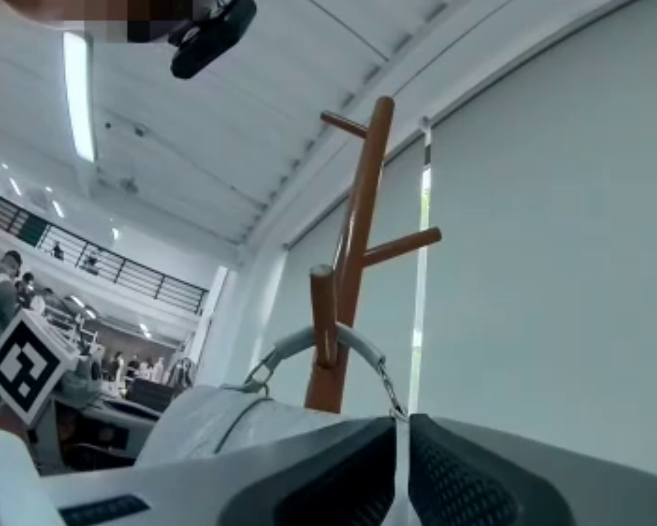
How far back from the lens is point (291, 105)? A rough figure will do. 1651 mm
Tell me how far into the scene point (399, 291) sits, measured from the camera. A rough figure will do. 944 mm
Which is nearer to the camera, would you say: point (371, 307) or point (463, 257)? Point (463, 257)
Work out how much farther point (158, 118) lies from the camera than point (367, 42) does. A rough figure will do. 643 mm
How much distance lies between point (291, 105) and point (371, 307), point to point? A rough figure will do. 1337 mm
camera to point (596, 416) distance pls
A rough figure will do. 310 mm
